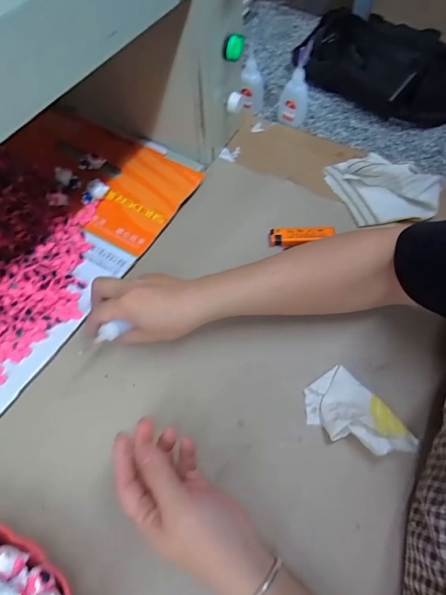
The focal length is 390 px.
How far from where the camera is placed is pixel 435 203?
1.694 feet

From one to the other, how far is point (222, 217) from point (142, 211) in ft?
0.349

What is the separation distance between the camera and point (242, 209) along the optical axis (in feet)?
1.781

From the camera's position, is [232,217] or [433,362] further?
[232,217]

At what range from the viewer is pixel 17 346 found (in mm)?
416

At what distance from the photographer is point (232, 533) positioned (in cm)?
28.3

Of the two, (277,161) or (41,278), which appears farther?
(277,161)

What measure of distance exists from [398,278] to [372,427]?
14.4 cm

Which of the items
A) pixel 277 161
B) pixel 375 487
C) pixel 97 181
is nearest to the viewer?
pixel 375 487

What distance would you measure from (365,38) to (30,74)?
0.565m

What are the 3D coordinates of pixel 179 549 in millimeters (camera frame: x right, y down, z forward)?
(-31, 178, 272)

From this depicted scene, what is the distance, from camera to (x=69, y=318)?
43.7 cm

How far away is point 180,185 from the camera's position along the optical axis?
539mm

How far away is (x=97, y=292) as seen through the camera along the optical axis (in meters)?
0.418

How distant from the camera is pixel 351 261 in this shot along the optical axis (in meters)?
0.382

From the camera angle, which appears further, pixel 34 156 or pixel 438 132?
pixel 438 132

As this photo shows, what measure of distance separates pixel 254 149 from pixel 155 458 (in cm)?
47.6

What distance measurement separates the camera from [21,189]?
51.4 centimetres

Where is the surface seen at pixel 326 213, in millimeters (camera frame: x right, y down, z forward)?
(142, -115, 535)

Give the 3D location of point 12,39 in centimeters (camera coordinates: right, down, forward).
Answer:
(-13.4, -16.4, 25.7)

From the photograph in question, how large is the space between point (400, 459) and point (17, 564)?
341 millimetres

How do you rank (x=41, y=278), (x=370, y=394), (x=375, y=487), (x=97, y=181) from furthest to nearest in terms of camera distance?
(x=97, y=181) > (x=41, y=278) > (x=370, y=394) > (x=375, y=487)

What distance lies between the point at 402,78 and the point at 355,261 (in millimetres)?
418
